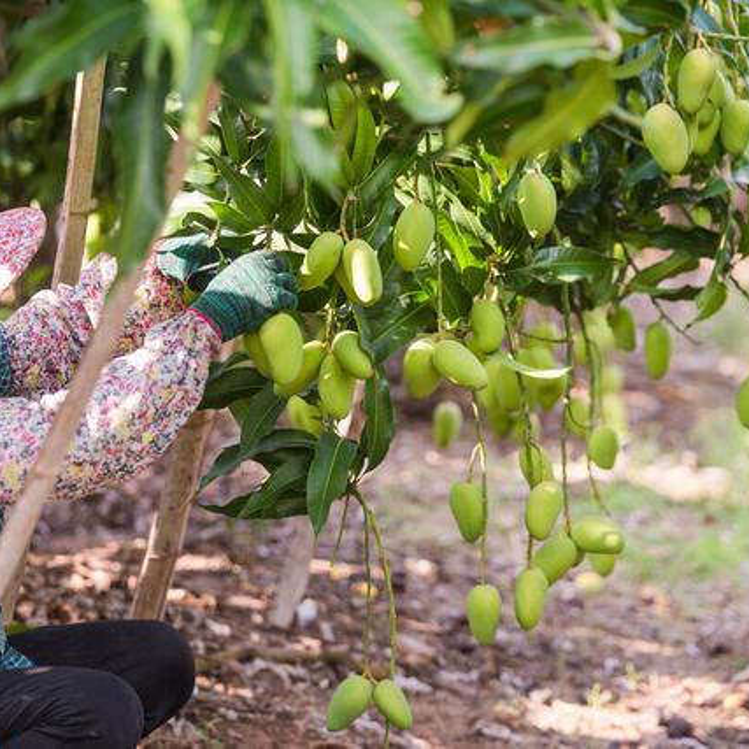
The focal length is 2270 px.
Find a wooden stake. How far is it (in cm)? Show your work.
Pixel: (71, 221)
Edges: (7, 621), (102, 58)
Size in the image = √((102 − 7)² + (621 − 58)²) = 571 px
True size ≈ 90.2 cm
Depth = focal length × true size / size in the image = 2270 × 90.2 / 571 = 358.6 cm
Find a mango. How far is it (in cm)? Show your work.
Pixel: (281, 346)
Edges: (278, 313), (286, 381)
Size in the image = √((286 − 278)² + (381 − 313)²) = 68 px
True size ≈ 9.5 cm
Depth = focal length × true size / size in the image = 2270 × 9.5 / 68 = 317.1 cm
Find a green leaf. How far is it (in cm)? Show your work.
Pixel: (141, 164)
Edges: (128, 272), (141, 65)
Size in the image = √((141 − 128)² + (272 − 65)²) = 207 px
True size ≈ 22.6 cm
Depth = focal length × true size / size in the image = 2270 × 22.6 / 207 = 247.8 cm
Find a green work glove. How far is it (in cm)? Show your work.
Pixel: (248, 293)
Edges: (207, 318), (288, 269)
Size in the image = √((288 − 207)² + (318 − 269)²) = 95 px
True size ≈ 13.2 cm
Depth = focal length × true size / size in the image = 2270 × 13.2 / 95 = 315.4 cm
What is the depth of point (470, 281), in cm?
343.5
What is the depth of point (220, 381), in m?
3.430
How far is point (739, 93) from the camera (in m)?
3.425
